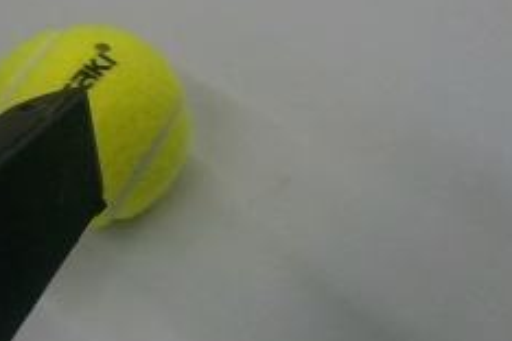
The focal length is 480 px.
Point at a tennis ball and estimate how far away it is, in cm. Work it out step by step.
Pixel: (92, 57)
Edge pixels: (17, 47), (173, 180)
Size in pixels = √((173 − 17)² + (180 − 47)²) = 205 px
Actual size ≈ 6.2 cm
Depth = focal length × actual size / size in pixels = 480 × 6.2 / 205 = 14.5 cm
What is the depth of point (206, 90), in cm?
22.0
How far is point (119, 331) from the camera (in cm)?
15.0
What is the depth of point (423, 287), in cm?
15.9
